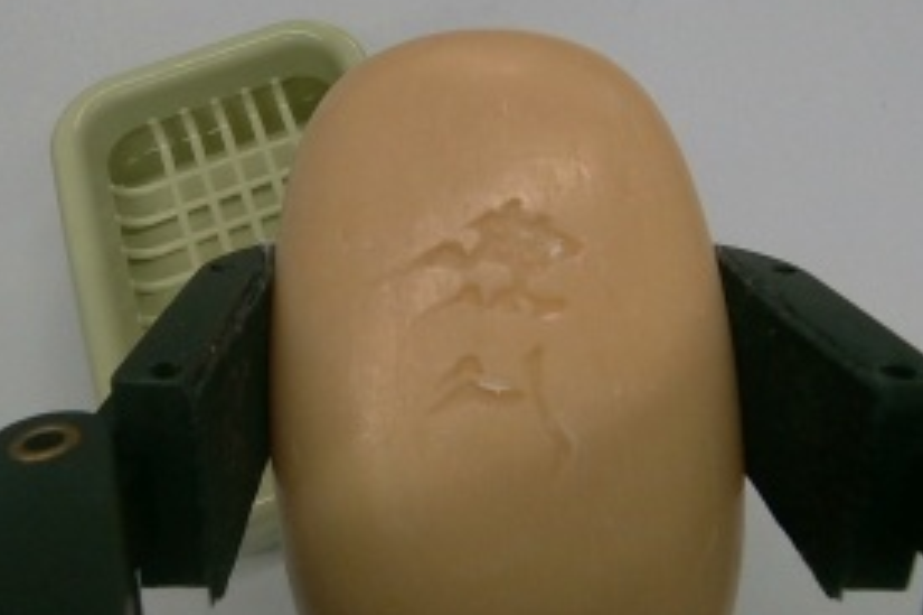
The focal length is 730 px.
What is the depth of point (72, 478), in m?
0.060
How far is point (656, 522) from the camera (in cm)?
7.2
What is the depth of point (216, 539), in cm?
7.2
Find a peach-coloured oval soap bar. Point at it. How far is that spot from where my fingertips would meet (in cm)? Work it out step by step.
Where the fingertips would meet: pixel (482, 297), depth ≈ 11.2 cm
Peach-coloured oval soap bar: pixel (508, 452), depth ≈ 7.2 cm
Ahead = object depth - fingertip depth = 7.2 - 11.2 = -4.0 cm
Right of the fingertips ≈ -0.1 cm
Down from the fingertips ≈ 1.3 cm
Total distance = sqrt(ahead^2 + right^2 + down^2) = sqrt((-4.0)^2 + (-0.1)^2 + 1.3^2) = 4.2 cm
